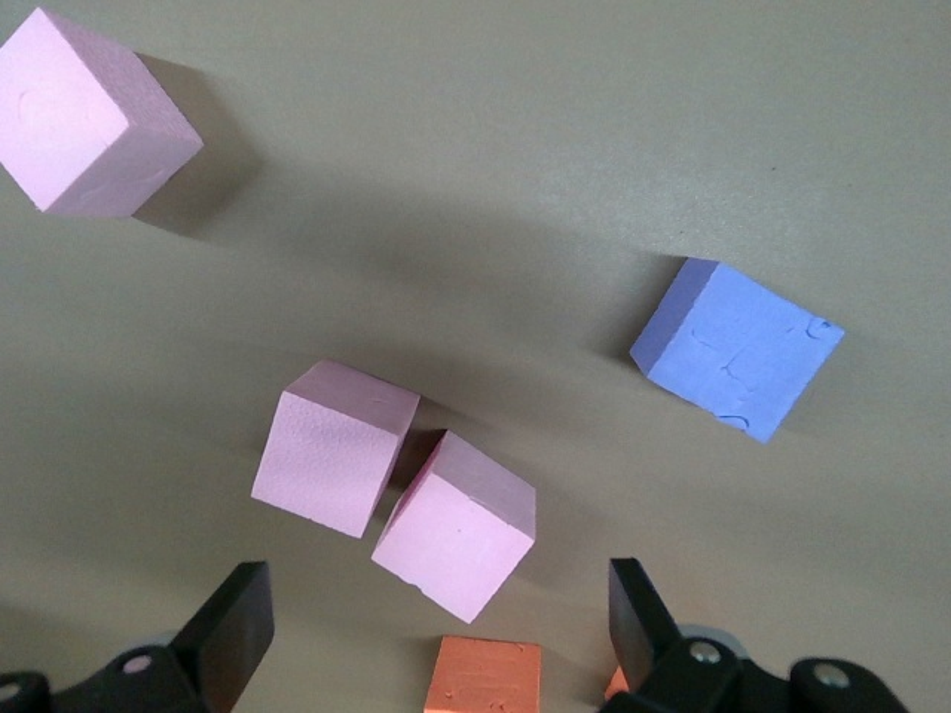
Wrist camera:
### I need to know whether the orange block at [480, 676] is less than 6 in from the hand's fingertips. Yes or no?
No.

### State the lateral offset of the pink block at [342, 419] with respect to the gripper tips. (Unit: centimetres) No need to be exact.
Around 5 cm left.

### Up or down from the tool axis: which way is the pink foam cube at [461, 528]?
It's down.

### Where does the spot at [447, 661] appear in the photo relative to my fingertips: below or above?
In the photo, the spot at [447, 661] is below the fingertips.

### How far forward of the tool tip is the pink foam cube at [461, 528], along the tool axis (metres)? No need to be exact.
Something like 0.11 m.

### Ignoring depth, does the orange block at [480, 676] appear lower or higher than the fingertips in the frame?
In the frame, the orange block at [480, 676] appears lower than the fingertips.

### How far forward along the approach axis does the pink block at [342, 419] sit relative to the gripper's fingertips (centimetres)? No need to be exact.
Roughly 11 cm ahead of the tips.

